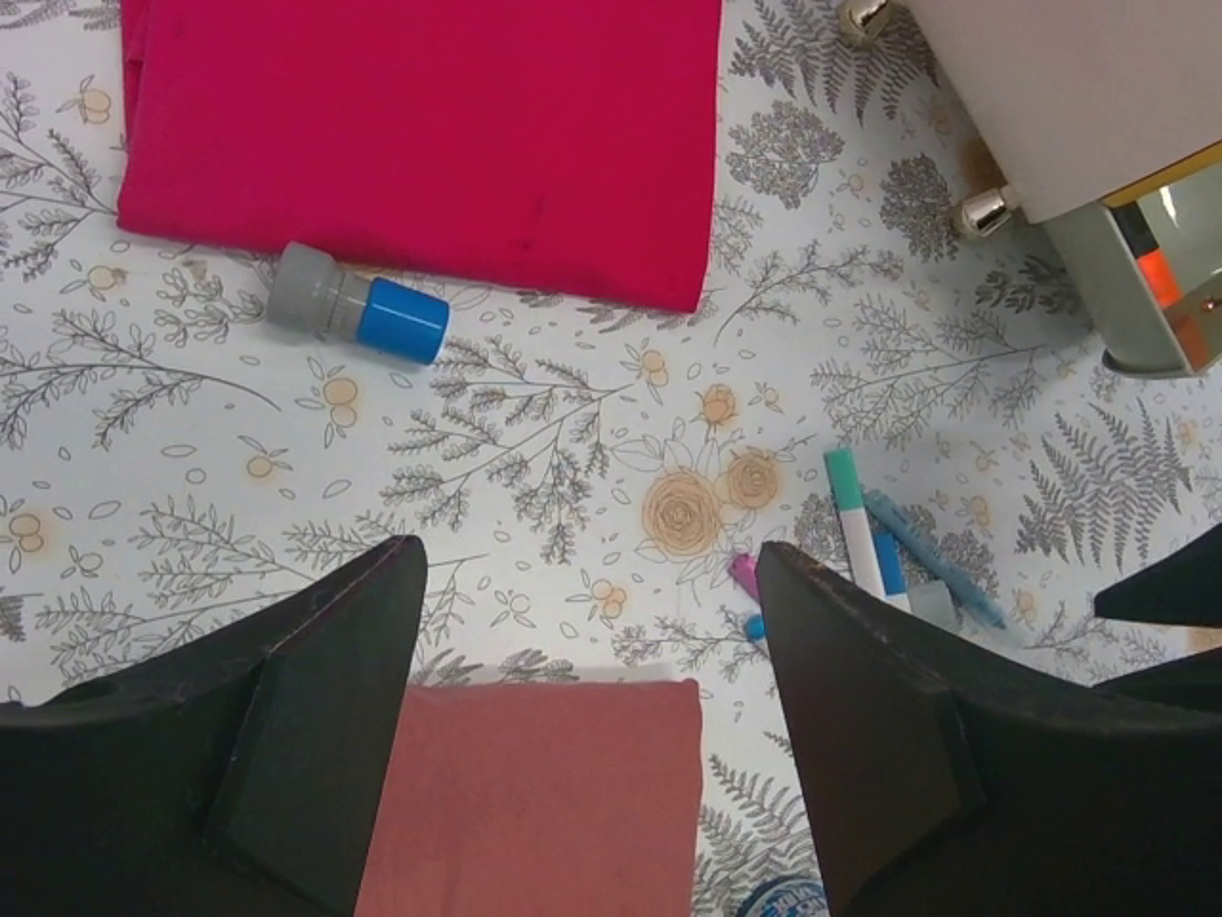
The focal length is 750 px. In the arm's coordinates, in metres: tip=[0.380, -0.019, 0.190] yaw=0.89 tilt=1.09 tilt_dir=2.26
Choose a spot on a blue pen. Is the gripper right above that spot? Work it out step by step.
Blue pen: at (881, 505)
Going straight down, the gripper lands at: (448, 576)
Gap right in the image ~ 0.215 m
Gap up in the image ~ 0.039 m
Image right, in the arm's axes = (cos(yaw), sin(yaw)) = (cos(0.89), sin(0.89)) = (0.629, 0.777)
Image up, in the arm's axes = (-sin(yaw), cos(yaw)) = (-0.777, 0.629)
Move = gap right * image right + gap up * image up = 0.215 * (0.629, 0.777) + 0.039 * (-0.777, 0.629) = (0.105, 0.192) m
Goal = tip + move = (0.380, -0.019) + (0.105, 0.192) = (0.485, 0.173) m
Length of the move = sqrt(0.105**2 + 0.192**2) = 0.219 m
Lined up (within 0.02 m)? 0.219 >= 0.02, so no
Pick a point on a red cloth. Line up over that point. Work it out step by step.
Red cloth: at (524, 142)
Going straight down, the gripper lands at: (448, 576)
Gap right in the image ~ 0.019 m
Gap up in the image ~ 0.184 m
Image right, in the arm's axes = (cos(yaw), sin(yaw)) = (cos(0.89), sin(0.89)) = (0.629, 0.777)
Image up, in the arm's axes = (-sin(yaw), cos(yaw)) = (-0.777, 0.629)
Move = gap right * image right + gap up * image up = 0.019 * (0.629, 0.777) + 0.184 * (-0.777, 0.629) = (-0.131, 0.130) m
Goal = tip + move = (0.380, -0.019) + (-0.131, 0.130) = (0.249, 0.111) m
Length of the move = sqrt((-0.131)**2 + 0.130**2) = 0.185 m
Lined up before the move (within 0.02 m)? 0.185 >= 0.02, so no
